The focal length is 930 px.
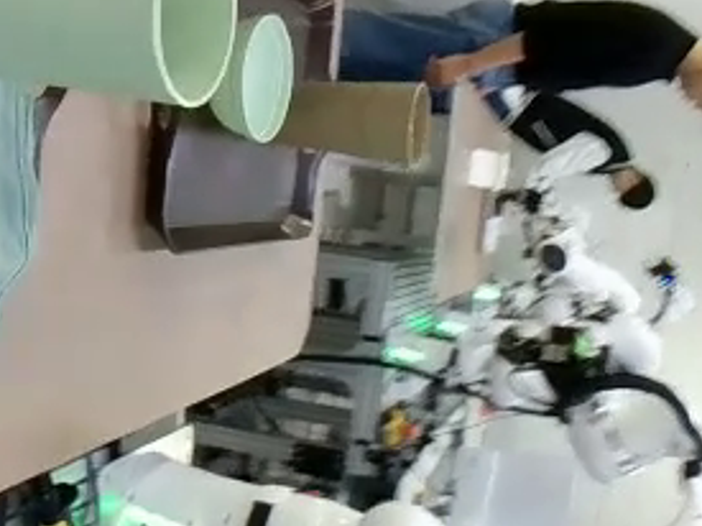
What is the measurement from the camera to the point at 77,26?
39.4cm

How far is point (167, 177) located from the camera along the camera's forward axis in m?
0.789

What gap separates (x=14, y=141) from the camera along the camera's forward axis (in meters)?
0.550

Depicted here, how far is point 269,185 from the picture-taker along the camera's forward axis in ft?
3.312
